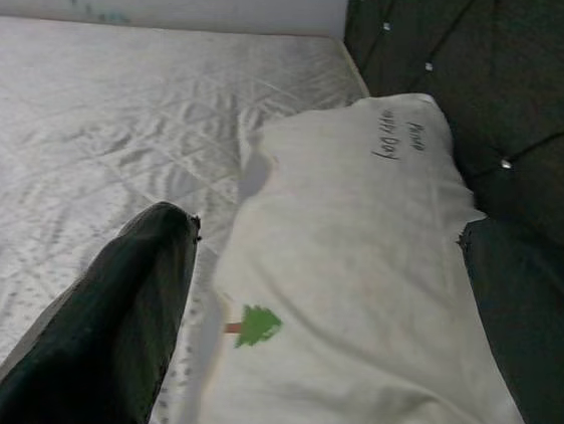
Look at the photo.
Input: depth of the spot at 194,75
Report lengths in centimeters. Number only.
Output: 102.5
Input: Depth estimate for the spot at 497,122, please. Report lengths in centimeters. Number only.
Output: 49.6
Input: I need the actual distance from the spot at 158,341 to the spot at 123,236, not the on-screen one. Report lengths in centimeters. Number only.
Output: 2.1
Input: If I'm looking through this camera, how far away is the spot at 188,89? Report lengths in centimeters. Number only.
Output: 96.6
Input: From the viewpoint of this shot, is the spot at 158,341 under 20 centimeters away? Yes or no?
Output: yes
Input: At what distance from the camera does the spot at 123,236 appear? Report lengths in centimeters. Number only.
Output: 8.1
